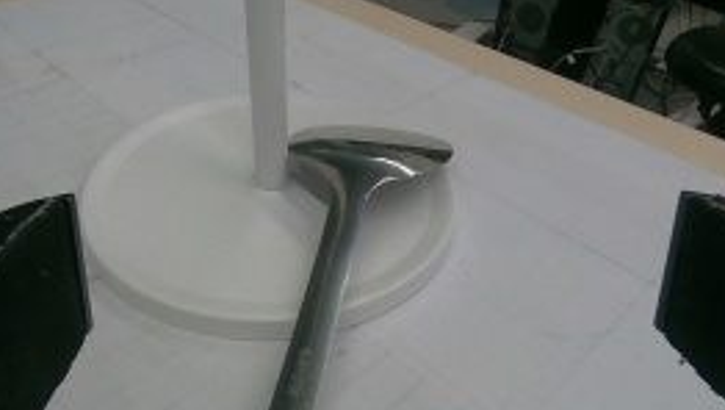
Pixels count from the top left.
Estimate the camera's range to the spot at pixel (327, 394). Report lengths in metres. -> 0.25 m
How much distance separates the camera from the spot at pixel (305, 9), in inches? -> 23 in
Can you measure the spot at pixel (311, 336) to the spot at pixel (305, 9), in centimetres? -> 42 cm
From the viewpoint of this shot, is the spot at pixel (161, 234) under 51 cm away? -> Yes
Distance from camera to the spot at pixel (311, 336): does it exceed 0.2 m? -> Yes
